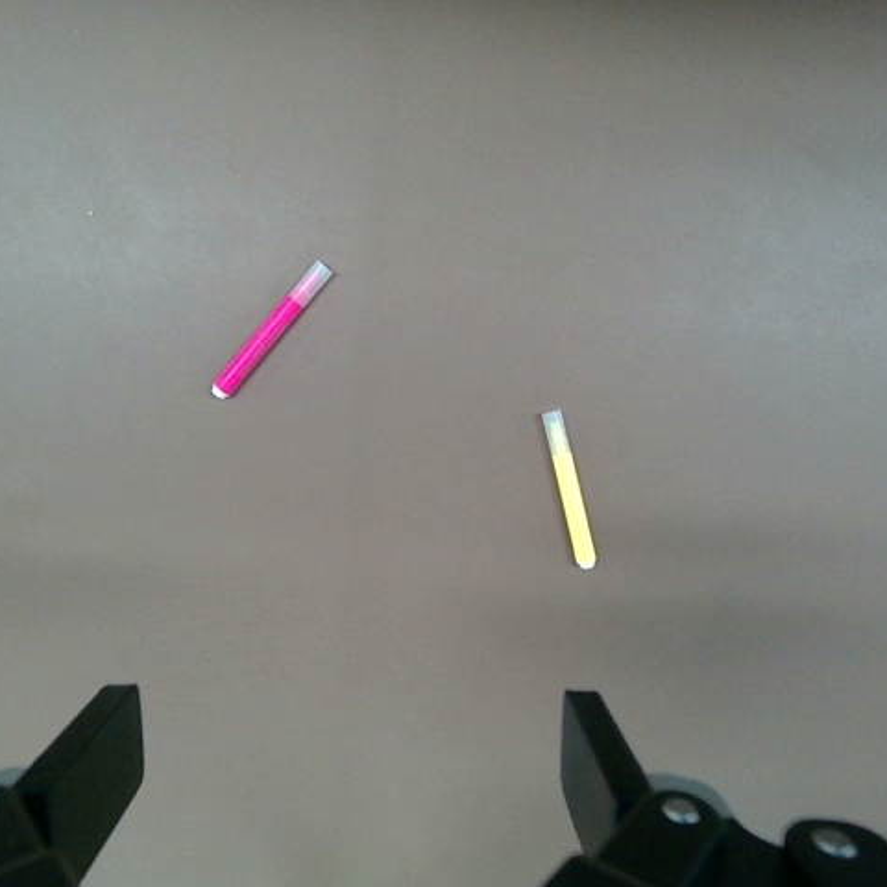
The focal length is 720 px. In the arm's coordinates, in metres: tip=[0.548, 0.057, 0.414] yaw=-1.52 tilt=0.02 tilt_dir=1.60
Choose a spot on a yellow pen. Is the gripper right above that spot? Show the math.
Yellow pen: at (566, 490)
Where the gripper would land: (400, 460)
Offset right in the image: about 0.135 m
Offset up in the image: about -0.026 m
Image right, in the arm's axes = (cos(yaw), sin(yaw)) = (cos(-1.52), sin(-1.52)) = (0.051, -0.999)
Image up, in the arm's axes = (-sin(yaw), cos(yaw)) = (0.999, 0.051)
Move = offset right * image right + offset up * image up = 0.135 * (0.051, -0.999) + (-0.026) * (0.999, 0.051) = (-0.019, -0.136) m
Goal = tip + move = (0.548, 0.057) + (-0.019, -0.136) = (0.529, -0.079) m
Length of the move = sqrt((-0.019)^2 + (-0.136)^2) = 0.137 m
Lined up (within 0.02 m)? 0.137 >= 0.02, so no
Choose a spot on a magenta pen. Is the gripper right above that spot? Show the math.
Magenta pen: at (270, 331)
Where the gripper would land: (400, 460)
Offset right in the image: about -0.100 m
Offset up in the image: about 0.103 m
Image right, in the arm's axes = (cos(yaw), sin(yaw)) = (cos(-1.52), sin(-1.52)) = (0.051, -0.999)
Image up, in the arm's axes = (-sin(yaw), cos(yaw)) = (0.999, 0.051)
Move = offset right * image right + offset up * image up = -0.100 * (0.051, -0.999) + 0.103 * (0.999, 0.051) = (0.098, 0.105) m
Goal = tip + move = (0.548, 0.057) + (0.098, 0.105) = (0.646, 0.162) m
Length of the move = sqrt(0.098^2 + 0.105^2) = 0.144 m
Lined up (within 0.02 m)? 0.144 >= 0.02, so no
